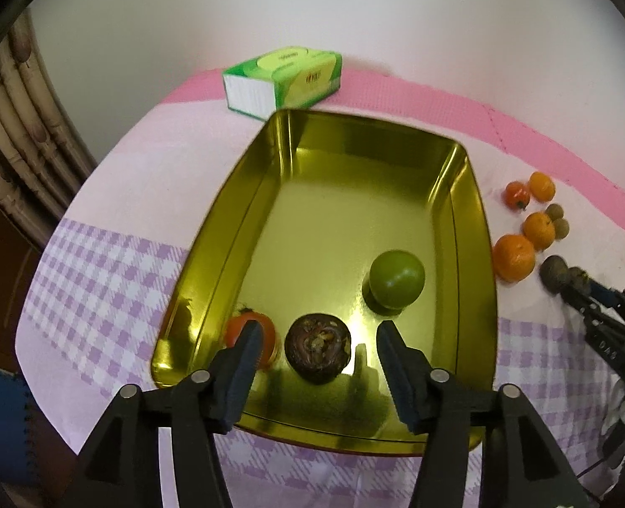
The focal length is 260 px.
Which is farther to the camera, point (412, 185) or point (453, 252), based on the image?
point (412, 185)

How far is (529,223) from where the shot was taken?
0.186 metres

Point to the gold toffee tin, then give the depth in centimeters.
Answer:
(254, 209), 20.4 centimeters

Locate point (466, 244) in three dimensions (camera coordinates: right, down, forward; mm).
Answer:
(116, -8, 170)

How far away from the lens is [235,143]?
0.257m

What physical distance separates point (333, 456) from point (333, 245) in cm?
14.5

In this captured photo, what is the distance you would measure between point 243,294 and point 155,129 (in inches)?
11.80

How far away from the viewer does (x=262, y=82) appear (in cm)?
23.2

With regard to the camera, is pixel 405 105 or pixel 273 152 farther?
pixel 405 105

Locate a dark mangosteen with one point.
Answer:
(317,348)

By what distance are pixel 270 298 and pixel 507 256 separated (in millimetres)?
182

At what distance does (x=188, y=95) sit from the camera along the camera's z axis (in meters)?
0.342

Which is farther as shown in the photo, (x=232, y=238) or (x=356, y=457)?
(x=232, y=238)

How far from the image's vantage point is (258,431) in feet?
0.297

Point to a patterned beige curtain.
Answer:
(23, 134)

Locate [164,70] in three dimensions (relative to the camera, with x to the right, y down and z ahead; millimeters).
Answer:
(-341, -419, 403)

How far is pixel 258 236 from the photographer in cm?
19.3

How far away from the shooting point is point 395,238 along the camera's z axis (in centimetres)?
19.2

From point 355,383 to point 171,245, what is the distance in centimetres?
17.4

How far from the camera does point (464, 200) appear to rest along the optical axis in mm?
180
